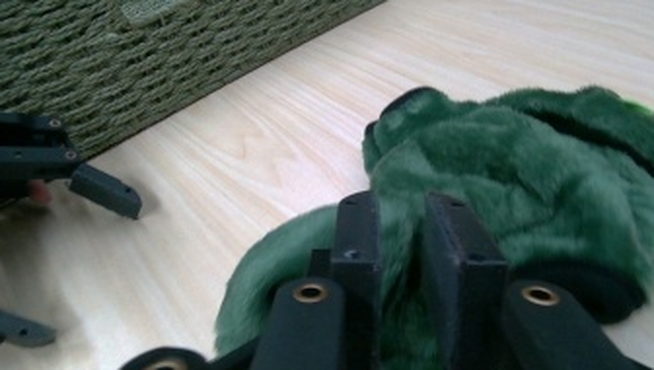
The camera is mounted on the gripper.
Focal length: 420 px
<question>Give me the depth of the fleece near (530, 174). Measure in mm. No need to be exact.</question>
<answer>The distance from the camera to the fleece near (530, 174) comes out to 163 millimetres.</answer>
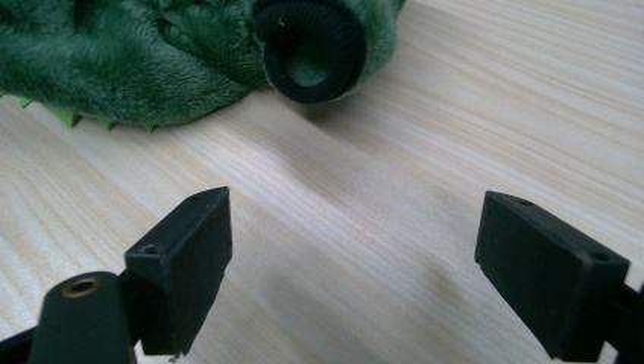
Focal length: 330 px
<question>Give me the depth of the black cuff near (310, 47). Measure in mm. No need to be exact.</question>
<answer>The distance from the camera to the black cuff near (310, 47) comes out to 120 millimetres.</answer>
